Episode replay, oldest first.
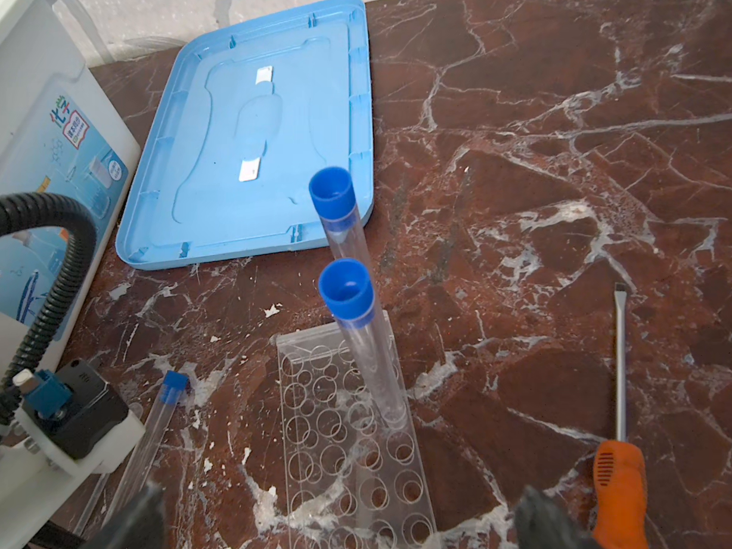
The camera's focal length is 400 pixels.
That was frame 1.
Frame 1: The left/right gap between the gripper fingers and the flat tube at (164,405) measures 5 inches left.
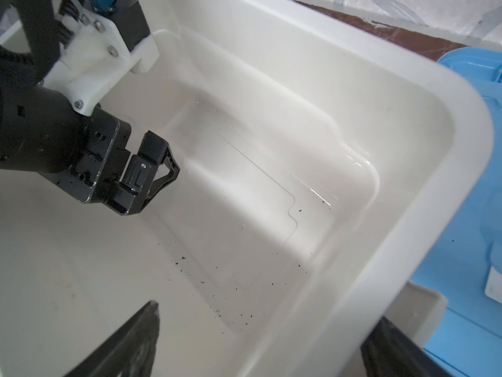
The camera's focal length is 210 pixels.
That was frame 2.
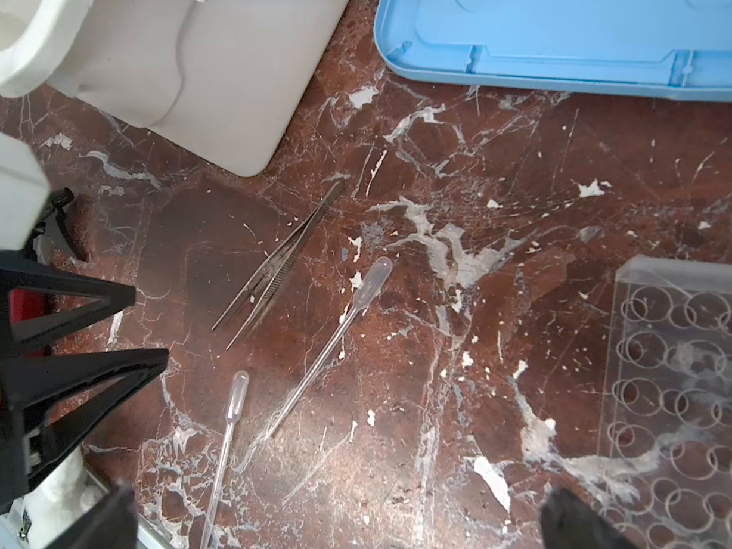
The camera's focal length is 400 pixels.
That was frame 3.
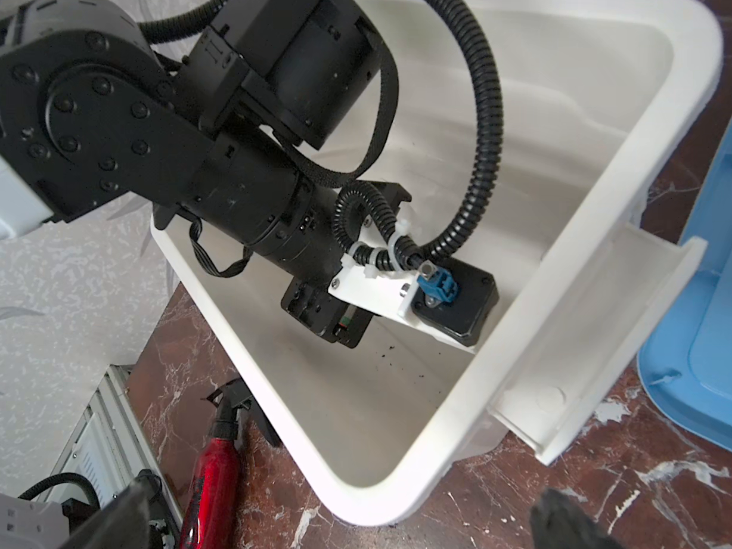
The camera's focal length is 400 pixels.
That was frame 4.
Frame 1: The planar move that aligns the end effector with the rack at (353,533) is 1 inch right and 6 inches down.
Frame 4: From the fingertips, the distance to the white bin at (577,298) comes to 5 inches.
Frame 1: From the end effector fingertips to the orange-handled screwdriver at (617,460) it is 7 inches.
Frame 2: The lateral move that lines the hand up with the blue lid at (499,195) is 10 inches right.
